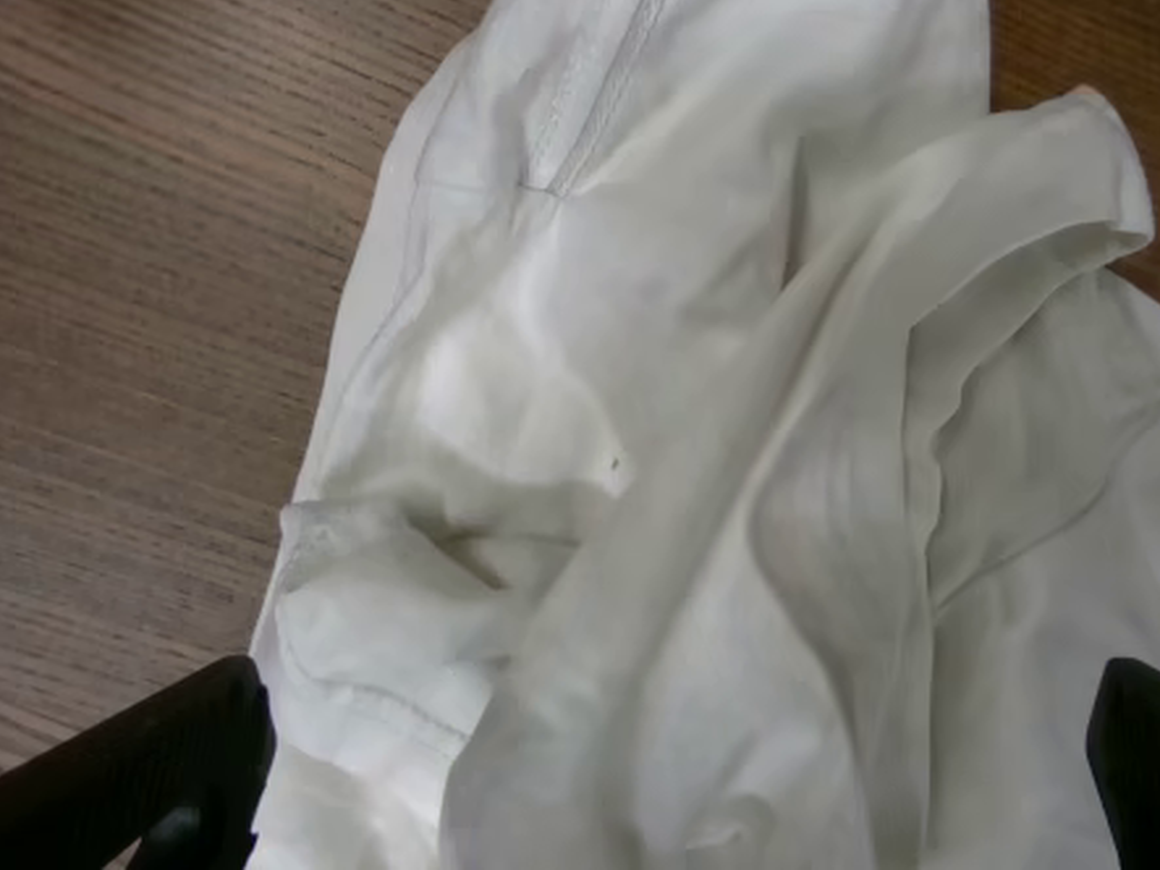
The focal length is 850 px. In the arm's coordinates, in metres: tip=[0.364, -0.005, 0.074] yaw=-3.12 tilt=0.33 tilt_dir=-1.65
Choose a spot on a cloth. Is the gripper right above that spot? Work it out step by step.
Cloth: pixel (781, 465)
Spot straight below the gripper: (670, 542)
Offset right in the picture ≈ 0.020 m
Offset up in the picture ≈ 0.014 m
Picture right, in the arm's axes = (cos(yaw), sin(yaw)) = (cos(-3.12), sin(-3.12)) = (-1.000, -0.022)
Picture up, in the arm's axes = (-sin(yaw), cos(yaw)) = (0.022, -1.000)
Move = offset right × picture right + offset up × picture up = 0.020 × (-1.000, -0.022) + 0.014 × (0.022, -1.000) = (-0.020, -0.014) m
New position = tip + move = (0.364, -0.005) + (-0.020, -0.014) = (0.344, -0.019) m
Distance to move = √((-0.020)² + (-0.014)²) = 0.024 m
Lined up (within 0.02 m)? 0.024 ≥ 0.02, so no
